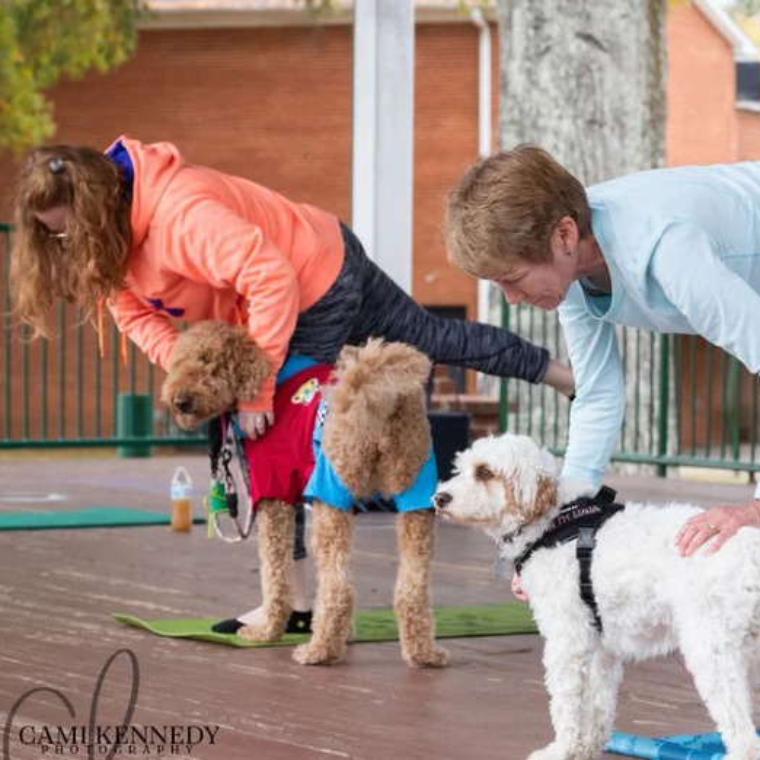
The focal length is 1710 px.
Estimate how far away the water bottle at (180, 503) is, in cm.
778.9
